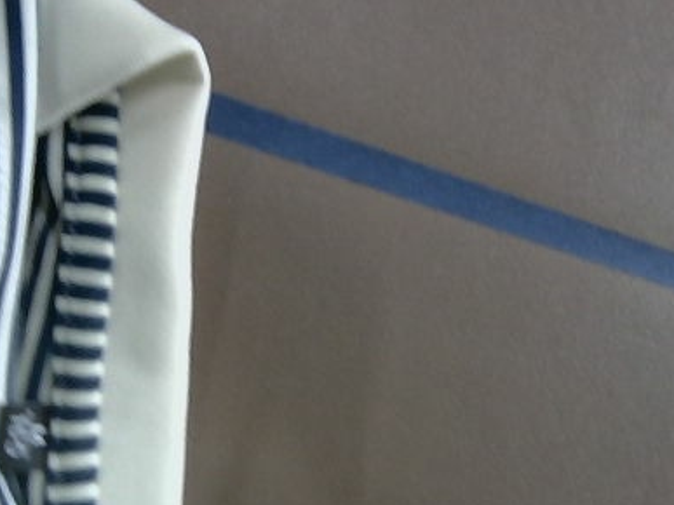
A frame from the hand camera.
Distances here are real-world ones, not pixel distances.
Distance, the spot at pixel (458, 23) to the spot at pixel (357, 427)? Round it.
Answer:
11 cm
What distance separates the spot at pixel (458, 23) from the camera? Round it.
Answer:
22 cm
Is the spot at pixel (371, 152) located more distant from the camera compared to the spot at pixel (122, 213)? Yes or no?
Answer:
yes
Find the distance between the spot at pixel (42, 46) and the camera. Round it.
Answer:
16 cm
